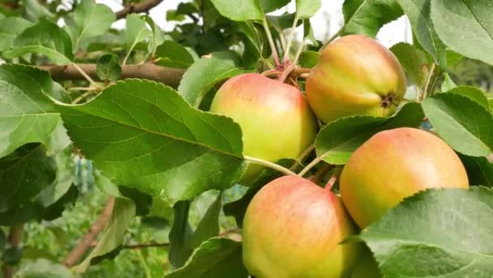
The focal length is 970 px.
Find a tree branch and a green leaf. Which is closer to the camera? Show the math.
Tree branch: pixel (126, 71), depth: about 65.7 cm
Green leaf: pixel (156, 138), depth: about 44.5 cm
Comparison: 44.5 < 65.7
Closer: green leaf
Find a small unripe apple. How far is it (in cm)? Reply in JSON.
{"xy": [397, 171], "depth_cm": 39.9}
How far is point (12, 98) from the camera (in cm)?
56.2
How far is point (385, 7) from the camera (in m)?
0.57
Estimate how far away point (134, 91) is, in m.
0.43
